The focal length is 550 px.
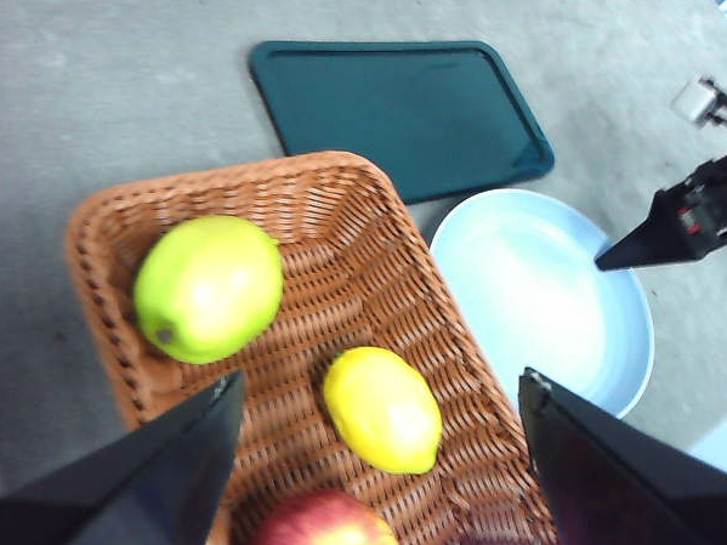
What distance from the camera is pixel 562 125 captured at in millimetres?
579

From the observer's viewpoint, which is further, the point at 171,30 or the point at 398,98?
the point at 398,98

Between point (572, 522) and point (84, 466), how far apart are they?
86mm

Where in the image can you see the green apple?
(208, 287)

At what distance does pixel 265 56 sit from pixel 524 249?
0.894 ft

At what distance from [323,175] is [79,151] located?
0.162 m

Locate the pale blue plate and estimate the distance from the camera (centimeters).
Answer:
[532, 287], 46.3 centimeters

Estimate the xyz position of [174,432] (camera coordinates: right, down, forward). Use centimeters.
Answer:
(-3.3, 2.8, 9.8)

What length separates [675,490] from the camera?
0.252ft

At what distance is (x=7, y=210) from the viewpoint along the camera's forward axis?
33.9 centimetres

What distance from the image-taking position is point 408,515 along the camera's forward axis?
1.108ft

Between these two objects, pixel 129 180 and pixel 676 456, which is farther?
pixel 129 180

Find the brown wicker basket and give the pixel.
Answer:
(348, 214)

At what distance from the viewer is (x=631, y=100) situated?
651mm

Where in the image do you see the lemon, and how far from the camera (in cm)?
(382, 408), 29.9 cm

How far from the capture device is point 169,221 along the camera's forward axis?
32.5cm

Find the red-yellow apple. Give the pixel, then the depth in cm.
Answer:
[325,531], 27.1 cm

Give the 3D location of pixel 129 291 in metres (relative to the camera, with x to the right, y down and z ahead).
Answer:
(-0.126, 0.010, 0.302)

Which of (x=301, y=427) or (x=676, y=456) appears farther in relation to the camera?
(x=301, y=427)

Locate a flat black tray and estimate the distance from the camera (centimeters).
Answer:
(398, 112), 49.3 centimeters

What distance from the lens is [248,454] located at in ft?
1.048

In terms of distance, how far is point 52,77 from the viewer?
38.9cm
